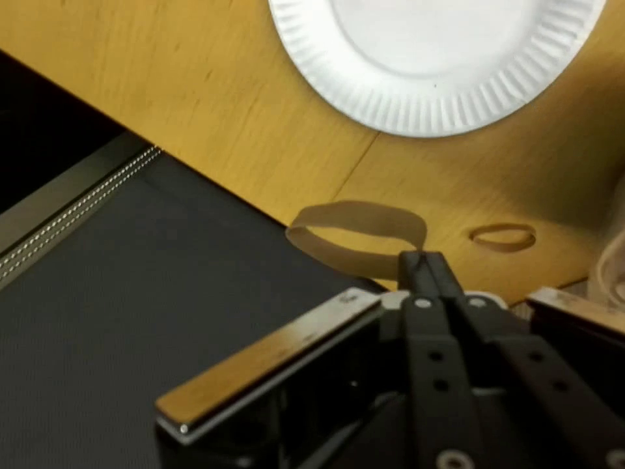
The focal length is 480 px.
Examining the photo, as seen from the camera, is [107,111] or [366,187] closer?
[366,187]

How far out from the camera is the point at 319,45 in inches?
14.55

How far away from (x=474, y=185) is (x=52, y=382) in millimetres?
372

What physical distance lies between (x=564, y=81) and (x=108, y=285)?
1.349 feet

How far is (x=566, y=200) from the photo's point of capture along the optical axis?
384 mm

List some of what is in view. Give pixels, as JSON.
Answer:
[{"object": "smaller tan band", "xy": [505, 247]}, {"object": "wide tan rubber band", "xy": [357, 217]}]

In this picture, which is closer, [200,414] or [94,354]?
[200,414]

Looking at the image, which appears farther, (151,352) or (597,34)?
(151,352)

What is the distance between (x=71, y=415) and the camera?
1.209 ft

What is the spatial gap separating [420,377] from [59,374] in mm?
373

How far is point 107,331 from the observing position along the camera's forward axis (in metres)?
0.417

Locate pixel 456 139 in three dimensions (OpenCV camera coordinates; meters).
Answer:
(0.118, -0.078, 0.387)

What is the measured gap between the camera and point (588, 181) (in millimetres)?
368

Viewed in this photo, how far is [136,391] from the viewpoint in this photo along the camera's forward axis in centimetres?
39.9

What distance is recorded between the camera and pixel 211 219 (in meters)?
0.528

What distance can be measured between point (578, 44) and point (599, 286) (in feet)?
0.596

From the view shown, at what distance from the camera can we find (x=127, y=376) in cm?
40.2

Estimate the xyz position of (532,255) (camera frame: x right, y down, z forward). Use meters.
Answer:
(0.202, 0.019, 0.426)
